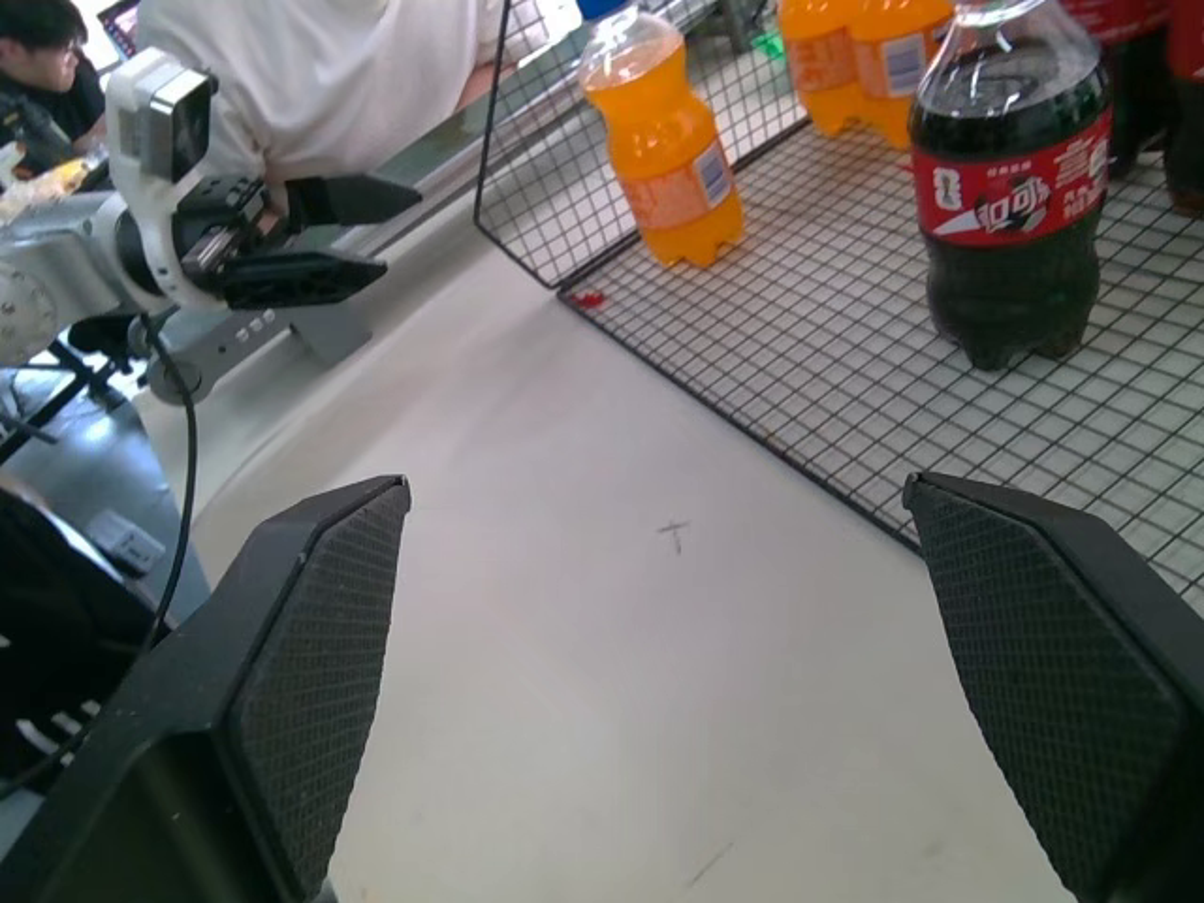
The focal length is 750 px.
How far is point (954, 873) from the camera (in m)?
0.194
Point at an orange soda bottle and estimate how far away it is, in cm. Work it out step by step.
Location: (663, 136)
Edges: (609, 146), (707, 109)
Size in pixels = sqrt((707 - 609)**2 + (146 - 109)**2) = 105 px
Real size ~ 5.5 cm
Depth = focal length * real size / size in pixels = 750 * 5.5 / 105 = 39.3 cm
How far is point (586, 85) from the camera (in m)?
0.386
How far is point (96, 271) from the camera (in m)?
0.393
